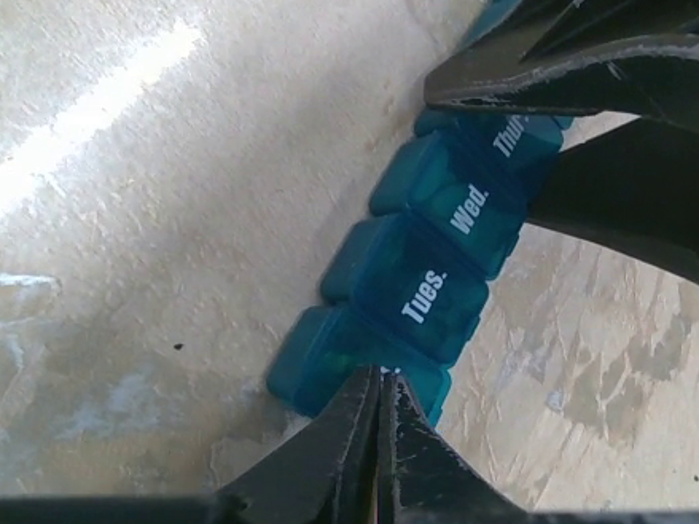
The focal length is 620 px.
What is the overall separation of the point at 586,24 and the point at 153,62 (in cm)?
10.2

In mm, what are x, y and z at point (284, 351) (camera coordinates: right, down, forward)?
(-17, 23, 162)

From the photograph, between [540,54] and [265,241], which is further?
[265,241]

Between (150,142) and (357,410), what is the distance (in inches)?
3.36

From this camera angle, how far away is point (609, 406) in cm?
23.0

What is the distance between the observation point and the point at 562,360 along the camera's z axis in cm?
21.9

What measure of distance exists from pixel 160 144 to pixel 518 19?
0.095 meters

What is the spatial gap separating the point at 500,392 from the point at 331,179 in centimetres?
9.1

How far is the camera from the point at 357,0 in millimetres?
184

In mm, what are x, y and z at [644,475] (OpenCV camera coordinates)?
(121, 87, 240)

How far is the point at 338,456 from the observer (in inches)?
3.60

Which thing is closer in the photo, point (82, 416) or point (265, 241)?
point (82, 416)

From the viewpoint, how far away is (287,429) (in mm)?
168

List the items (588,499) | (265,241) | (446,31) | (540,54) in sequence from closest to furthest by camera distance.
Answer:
(540,54) → (265,241) → (446,31) → (588,499)

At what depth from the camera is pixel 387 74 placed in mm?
188

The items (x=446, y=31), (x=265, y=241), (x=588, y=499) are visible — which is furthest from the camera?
(x=588, y=499)

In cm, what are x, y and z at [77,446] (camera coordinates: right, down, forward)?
(-6.1, 4.2, 14.4)

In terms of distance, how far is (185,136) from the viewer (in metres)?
0.159

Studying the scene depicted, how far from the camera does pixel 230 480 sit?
160 millimetres

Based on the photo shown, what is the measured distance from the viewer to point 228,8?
165 mm

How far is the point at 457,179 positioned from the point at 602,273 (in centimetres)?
9.6
